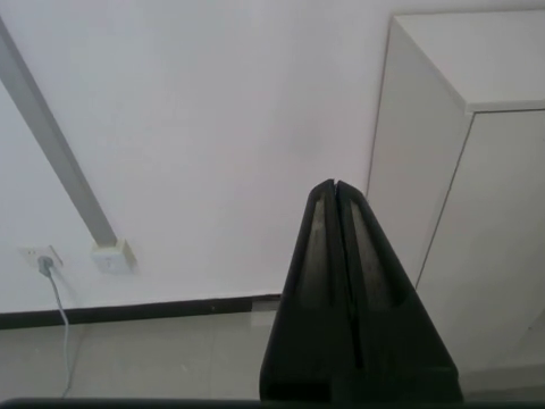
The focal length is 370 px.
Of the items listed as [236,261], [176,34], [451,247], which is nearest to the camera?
[451,247]

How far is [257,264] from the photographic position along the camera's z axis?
35.61 inches

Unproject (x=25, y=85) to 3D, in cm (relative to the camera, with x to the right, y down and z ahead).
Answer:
(-37.1, -17.9, 59.4)

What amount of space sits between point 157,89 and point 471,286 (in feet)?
1.869

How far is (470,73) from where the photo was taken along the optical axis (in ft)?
1.197

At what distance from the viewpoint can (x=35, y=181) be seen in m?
0.727

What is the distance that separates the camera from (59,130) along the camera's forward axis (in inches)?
25.75

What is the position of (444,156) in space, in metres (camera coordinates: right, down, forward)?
(0.185, -0.052, 0.384)

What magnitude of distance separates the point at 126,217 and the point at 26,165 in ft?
0.630

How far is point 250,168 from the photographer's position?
2.332ft

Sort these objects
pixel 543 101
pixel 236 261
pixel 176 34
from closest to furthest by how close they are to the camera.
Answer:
pixel 543 101 < pixel 176 34 < pixel 236 261

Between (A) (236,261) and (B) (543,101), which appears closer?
(B) (543,101)

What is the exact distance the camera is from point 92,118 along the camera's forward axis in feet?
2.102

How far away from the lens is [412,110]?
0.464m

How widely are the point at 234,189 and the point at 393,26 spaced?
0.403 meters

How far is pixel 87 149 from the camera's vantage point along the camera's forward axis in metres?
0.681

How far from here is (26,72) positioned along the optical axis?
23.29 inches

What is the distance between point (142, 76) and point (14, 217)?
1.427ft

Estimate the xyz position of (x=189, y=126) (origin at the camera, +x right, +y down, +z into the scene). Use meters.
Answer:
(-0.141, -0.133, 0.650)

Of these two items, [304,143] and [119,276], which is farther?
[119,276]

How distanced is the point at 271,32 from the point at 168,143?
0.263 metres

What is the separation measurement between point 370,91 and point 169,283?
665mm

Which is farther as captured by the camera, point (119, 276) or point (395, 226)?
point (119, 276)
